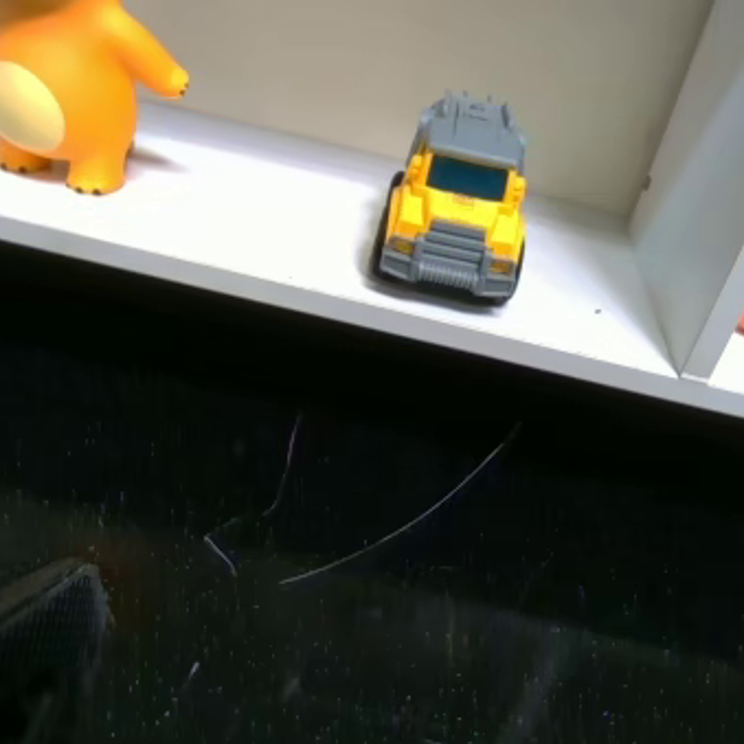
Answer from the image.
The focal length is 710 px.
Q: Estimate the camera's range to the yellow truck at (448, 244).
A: 286 millimeters
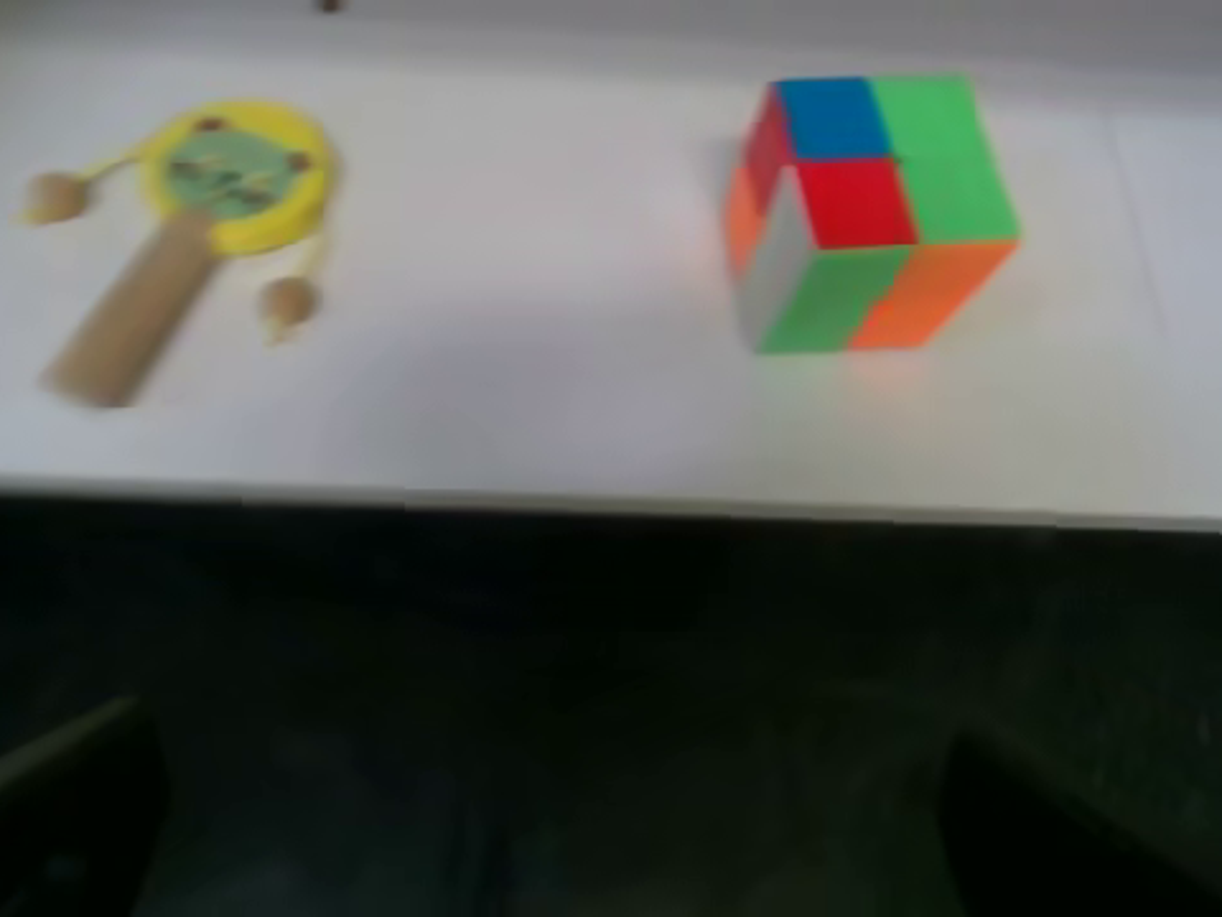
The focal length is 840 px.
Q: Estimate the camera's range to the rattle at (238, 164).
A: 237 millimeters
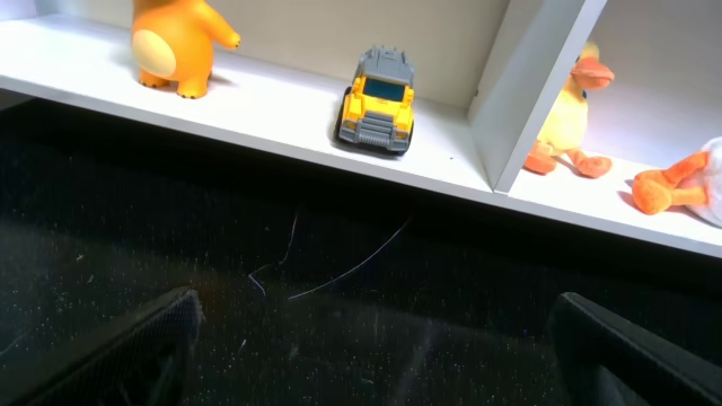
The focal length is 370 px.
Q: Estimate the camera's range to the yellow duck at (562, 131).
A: 345 millimeters
